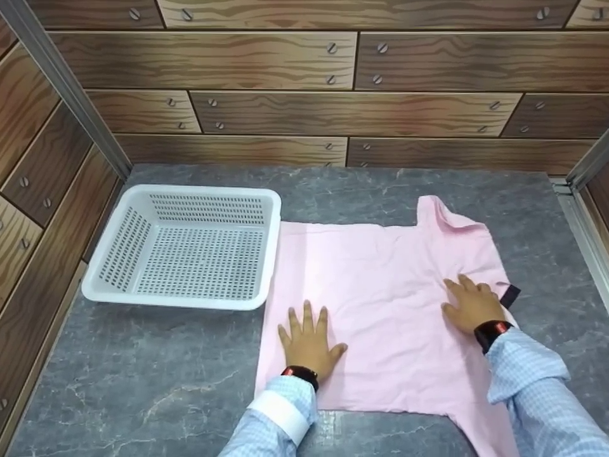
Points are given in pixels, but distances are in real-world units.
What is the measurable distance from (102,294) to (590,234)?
3.546 ft

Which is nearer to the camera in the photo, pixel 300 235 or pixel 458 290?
pixel 458 290

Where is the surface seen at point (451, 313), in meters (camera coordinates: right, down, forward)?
(0.281, 0.161, 0.656)

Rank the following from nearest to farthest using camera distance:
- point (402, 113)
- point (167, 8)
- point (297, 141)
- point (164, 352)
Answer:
point (167, 8) < point (164, 352) < point (402, 113) < point (297, 141)

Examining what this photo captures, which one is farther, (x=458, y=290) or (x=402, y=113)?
(x=402, y=113)

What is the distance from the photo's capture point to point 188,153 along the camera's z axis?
35.80 inches

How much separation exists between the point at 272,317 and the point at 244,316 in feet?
0.20

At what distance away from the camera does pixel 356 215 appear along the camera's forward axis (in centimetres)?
82.7

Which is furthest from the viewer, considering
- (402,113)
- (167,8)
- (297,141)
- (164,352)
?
(297,141)

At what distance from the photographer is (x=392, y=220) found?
812mm

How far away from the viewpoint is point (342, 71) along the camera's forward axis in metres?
0.68

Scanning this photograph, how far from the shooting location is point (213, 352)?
67.5cm

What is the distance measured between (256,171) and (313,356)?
19.87 inches

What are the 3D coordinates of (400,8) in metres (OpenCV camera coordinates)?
(0.163, -0.375, 0.577)

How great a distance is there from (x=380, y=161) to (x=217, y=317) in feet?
1.79

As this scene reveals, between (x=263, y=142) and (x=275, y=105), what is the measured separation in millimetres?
126

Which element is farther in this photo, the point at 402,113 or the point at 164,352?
the point at 402,113

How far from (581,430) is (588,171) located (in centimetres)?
71.0

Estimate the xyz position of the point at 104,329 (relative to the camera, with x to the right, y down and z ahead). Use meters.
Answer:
(-0.403, 0.203, 0.707)

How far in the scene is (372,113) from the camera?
765 millimetres

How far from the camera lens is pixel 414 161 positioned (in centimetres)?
88.1

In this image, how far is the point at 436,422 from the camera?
59.9 cm

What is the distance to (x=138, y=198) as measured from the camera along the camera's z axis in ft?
2.50
